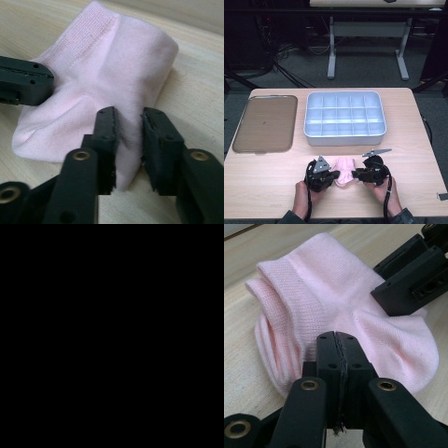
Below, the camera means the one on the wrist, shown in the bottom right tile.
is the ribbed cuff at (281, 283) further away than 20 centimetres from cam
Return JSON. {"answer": false}
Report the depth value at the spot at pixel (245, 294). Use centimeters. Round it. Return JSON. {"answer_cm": 14}
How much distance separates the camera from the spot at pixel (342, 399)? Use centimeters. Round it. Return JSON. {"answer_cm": 7}
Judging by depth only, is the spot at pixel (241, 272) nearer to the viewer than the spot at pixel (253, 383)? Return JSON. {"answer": false}
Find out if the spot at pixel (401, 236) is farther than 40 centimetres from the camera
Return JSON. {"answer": false}
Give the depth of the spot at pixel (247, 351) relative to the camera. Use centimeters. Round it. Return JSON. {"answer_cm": 11}
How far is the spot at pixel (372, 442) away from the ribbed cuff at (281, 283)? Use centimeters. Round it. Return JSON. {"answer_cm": 7}
